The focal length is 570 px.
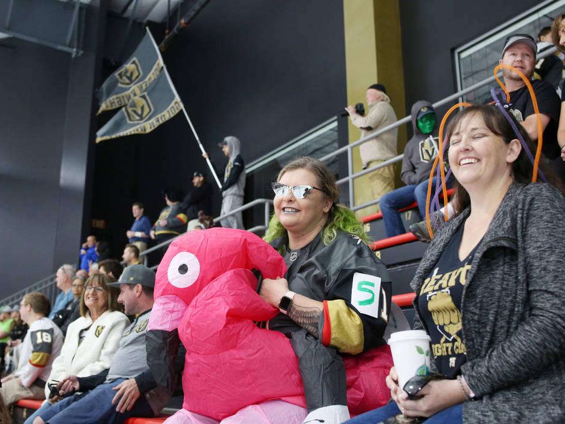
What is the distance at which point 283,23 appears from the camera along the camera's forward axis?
8.19 meters

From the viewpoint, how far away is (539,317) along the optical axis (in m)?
1.07

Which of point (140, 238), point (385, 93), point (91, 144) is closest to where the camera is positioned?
point (385, 93)

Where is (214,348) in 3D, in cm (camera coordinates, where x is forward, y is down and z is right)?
(145, 35, -17)

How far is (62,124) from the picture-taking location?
11.3 m

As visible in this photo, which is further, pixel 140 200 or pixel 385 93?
pixel 140 200

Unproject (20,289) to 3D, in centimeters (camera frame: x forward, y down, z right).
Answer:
(1034, 141, -479)

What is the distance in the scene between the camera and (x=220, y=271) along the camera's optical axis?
1600 millimetres

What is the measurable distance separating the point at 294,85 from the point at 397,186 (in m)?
2.87

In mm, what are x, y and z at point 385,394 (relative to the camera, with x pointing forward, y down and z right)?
(1574, 501, 283)

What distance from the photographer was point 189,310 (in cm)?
152

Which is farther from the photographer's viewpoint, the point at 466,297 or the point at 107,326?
the point at 107,326

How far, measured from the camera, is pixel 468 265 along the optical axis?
125cm

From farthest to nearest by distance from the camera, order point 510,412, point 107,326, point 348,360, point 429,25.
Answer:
point 429,25 > point 107,326 > point 348,360 > point 510,412

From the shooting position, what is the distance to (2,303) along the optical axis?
33.2 feet

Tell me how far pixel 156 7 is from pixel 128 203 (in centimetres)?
388

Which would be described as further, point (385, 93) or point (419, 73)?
point (419, 73)

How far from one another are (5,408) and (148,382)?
99cm

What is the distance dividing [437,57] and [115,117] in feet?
13.7

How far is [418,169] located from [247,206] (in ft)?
6.24

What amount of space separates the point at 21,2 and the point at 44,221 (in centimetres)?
393

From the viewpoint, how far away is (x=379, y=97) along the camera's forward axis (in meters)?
4.93

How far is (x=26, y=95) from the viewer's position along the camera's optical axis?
443 inches
